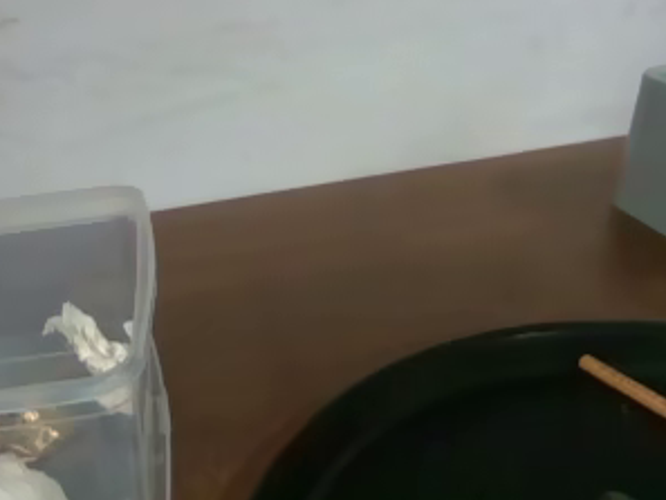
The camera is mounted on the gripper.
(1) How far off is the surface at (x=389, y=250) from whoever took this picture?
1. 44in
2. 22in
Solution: 2
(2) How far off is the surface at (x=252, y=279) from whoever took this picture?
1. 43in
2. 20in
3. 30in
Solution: 2
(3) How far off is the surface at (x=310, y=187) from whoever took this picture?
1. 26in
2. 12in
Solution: 1
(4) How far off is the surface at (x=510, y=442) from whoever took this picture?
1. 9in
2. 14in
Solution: 2
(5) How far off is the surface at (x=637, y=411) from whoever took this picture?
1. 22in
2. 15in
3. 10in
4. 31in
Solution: 2
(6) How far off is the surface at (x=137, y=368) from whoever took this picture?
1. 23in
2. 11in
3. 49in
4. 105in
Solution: 2
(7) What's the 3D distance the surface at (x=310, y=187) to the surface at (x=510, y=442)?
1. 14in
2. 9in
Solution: 1
